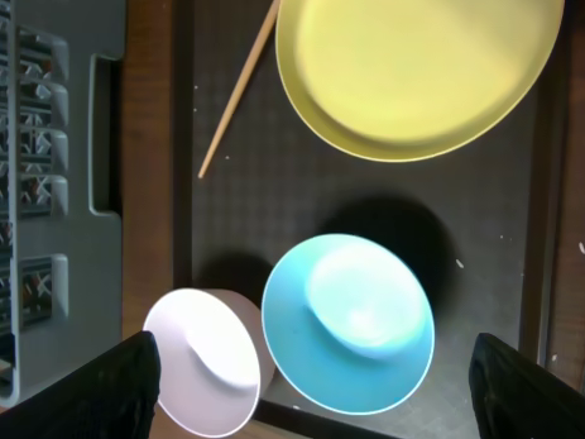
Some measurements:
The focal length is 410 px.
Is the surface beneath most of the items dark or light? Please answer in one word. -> Dark
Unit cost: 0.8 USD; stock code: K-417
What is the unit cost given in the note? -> The unit cost is 0.8 USD.
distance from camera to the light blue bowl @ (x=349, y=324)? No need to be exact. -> The camera is 31 cm from the light blue bowl @ (x=349, y=324).
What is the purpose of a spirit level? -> A spirit level is used to check whether a surface is horizontal or vertical.
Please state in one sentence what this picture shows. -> The picture shows yellow, light blue and whitish round dishes alongside a thin stick, viewed from above.
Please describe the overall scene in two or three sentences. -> Several plain, round dishes in different colours are seen from above on a dark surface with brown edges, together with a slender tan stick. A grey plastic container with openings in its side stands at the left. Two dark gripper fingers are visible near the lower corners.
